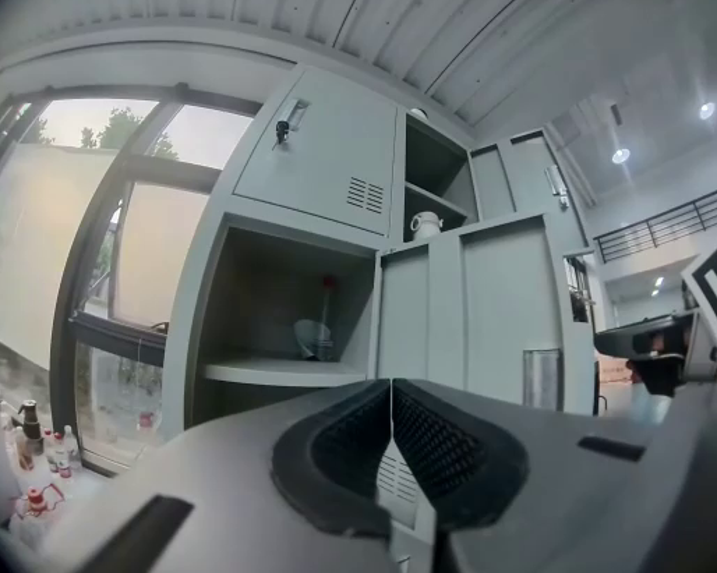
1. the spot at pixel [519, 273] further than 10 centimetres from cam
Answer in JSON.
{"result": true}
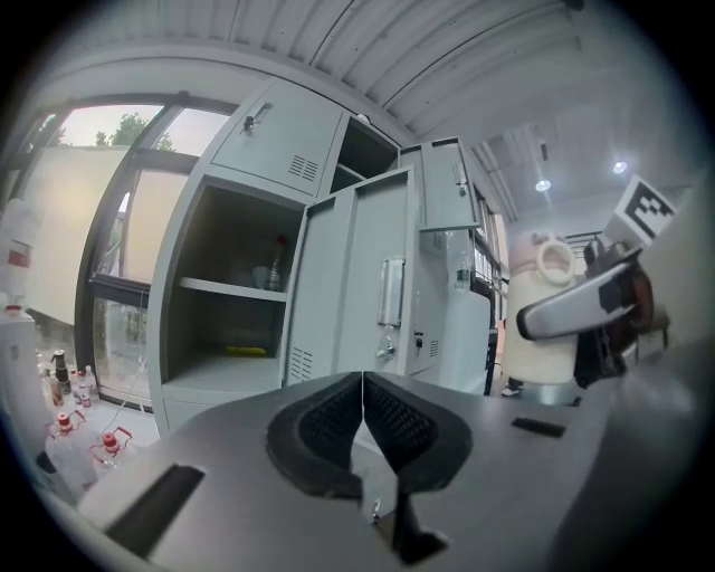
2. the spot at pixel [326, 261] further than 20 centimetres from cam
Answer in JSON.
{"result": true}
